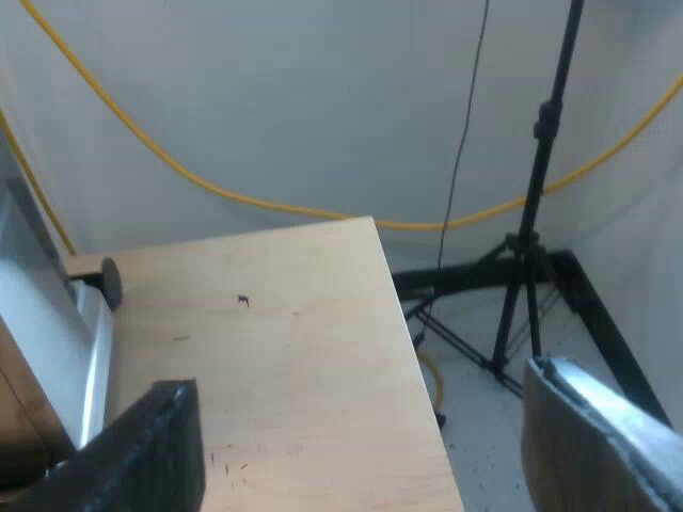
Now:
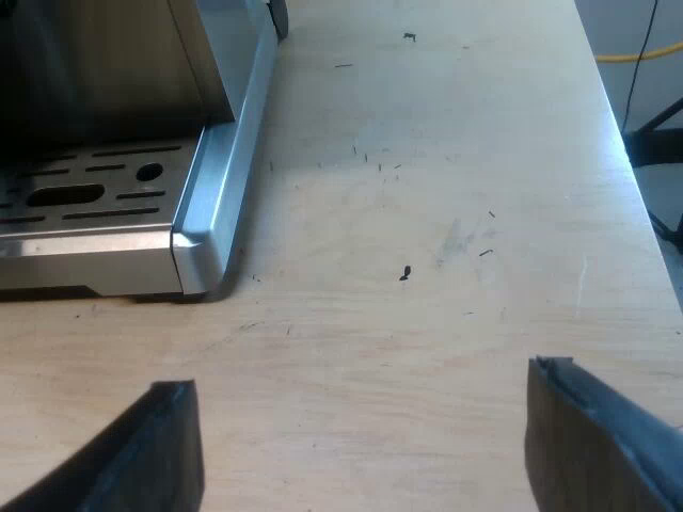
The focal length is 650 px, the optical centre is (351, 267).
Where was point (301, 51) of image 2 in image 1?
[138, 320]
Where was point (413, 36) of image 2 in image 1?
[246, 300]
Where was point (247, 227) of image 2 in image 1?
out of view
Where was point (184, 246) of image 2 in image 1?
out of view
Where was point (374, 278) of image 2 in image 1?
out of view
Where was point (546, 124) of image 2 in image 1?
[372, 405]
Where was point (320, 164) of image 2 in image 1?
hidden
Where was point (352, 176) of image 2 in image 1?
hidden
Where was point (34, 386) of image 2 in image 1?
out of view
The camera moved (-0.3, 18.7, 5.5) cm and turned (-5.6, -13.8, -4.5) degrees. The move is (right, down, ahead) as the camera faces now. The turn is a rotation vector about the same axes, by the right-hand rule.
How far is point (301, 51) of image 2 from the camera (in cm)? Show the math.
Match in image 1: (138, 320)
Lens distortion: small
Without the rotation = (138, 320) rotated by (5.6, 13.8, 4.5) degrees = (301, 245)
Parallax in y = 245 - 51 = 194 px
Pixels from centre = 245 - 267 = -22 px
Depth = (focal length × move down - pixels from centre × move ahead) / parallax = (650 × 18.7 - (-22) × 5.5) / 194 = (12155 - (-121)) / 194 = 12276 / 194 = 63.3 cm
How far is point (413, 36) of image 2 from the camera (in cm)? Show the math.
Match in image 1: (246, 300)
Lens distortion: small
Without the rotation = (246, 300) rotated by (5.6, 13.8, 4.5) degrees = (404, 234)
Parallax in y = 234 - 36 = 198 px
Pixels from centre = 234 - 267 = -33 px
Depth = (focal length × move down - pixels from centre × move ahead) / parallax = (650 × 18.7 - (-33) × 5.5) / 198 = (12155 - (-181.5)) / 198 = 12336.5 / 198 = 62.3 cm
